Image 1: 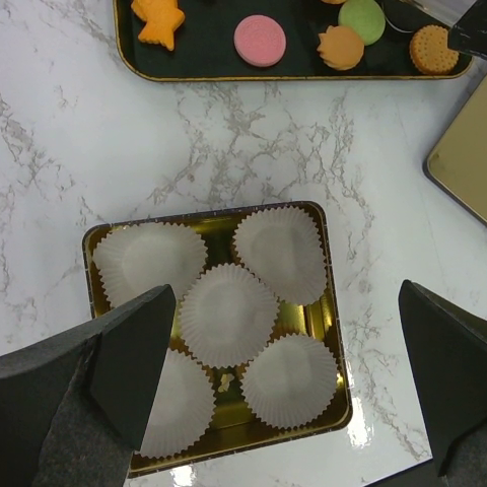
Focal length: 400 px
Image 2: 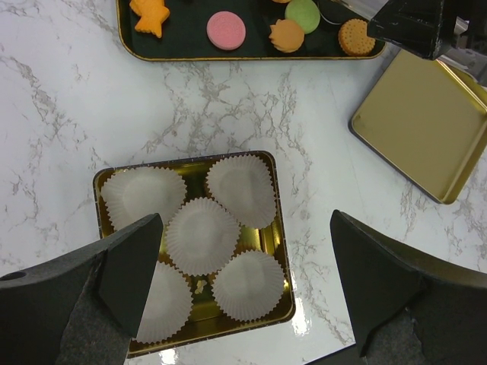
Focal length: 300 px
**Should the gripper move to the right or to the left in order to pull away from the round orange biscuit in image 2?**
Left.

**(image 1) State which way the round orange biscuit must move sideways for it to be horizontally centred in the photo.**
Left.

